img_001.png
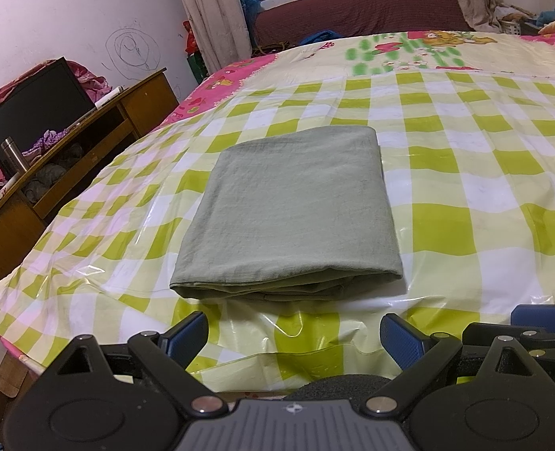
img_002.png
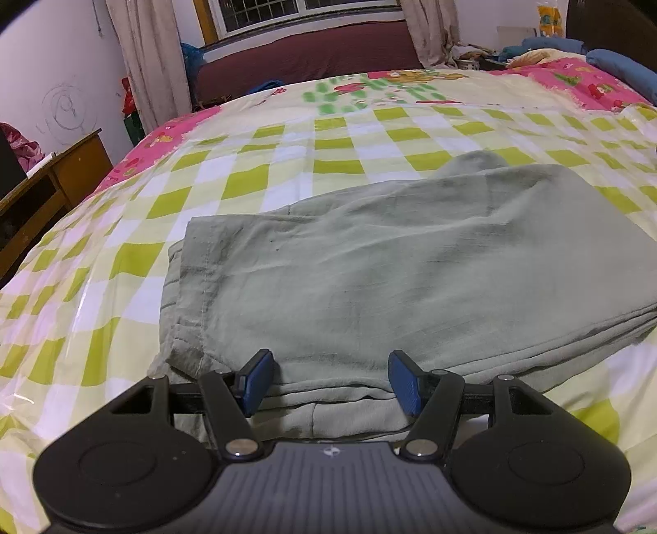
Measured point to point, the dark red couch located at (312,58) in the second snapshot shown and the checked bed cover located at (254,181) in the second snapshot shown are 190.0 centimetres apart.
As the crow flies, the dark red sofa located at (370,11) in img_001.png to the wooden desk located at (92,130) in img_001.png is 189.5 centimetres.
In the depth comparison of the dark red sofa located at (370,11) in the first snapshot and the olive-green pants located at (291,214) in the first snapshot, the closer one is the olive-green pants.
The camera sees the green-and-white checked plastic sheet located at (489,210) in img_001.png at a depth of 21.7 centimetres.
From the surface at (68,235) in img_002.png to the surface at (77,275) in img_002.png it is 22.4 centimetres.
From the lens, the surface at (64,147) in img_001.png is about 108.4 centimetres away.
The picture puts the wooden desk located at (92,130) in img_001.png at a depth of 120.3 centimetres.
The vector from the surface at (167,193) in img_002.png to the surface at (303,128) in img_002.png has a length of 26.1 centimetres.
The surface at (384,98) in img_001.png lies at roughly 47.2 centimetres from the camera.
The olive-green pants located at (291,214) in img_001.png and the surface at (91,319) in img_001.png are 23.8 centimetres apart.
